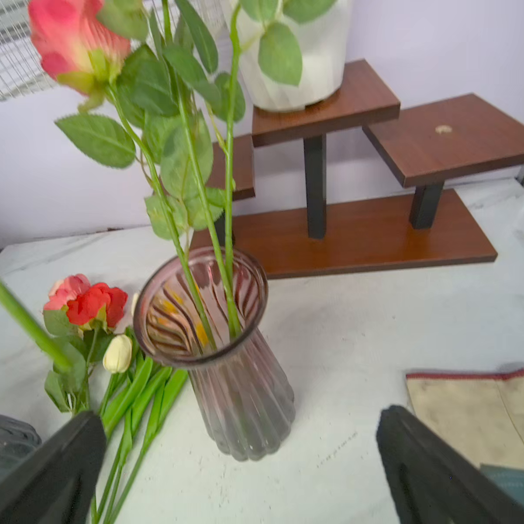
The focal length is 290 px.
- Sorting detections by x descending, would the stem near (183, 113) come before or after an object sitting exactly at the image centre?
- After.
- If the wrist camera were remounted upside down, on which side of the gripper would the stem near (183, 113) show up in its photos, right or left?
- Right.
